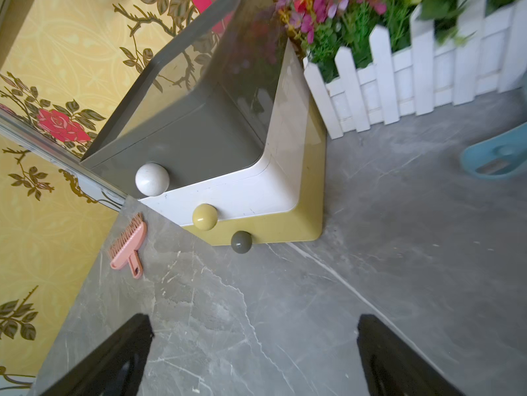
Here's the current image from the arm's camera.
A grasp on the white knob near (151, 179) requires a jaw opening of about 3.0 cm.
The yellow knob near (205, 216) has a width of 2.8 cm.
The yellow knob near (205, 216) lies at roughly 24.6 cm from the camera.
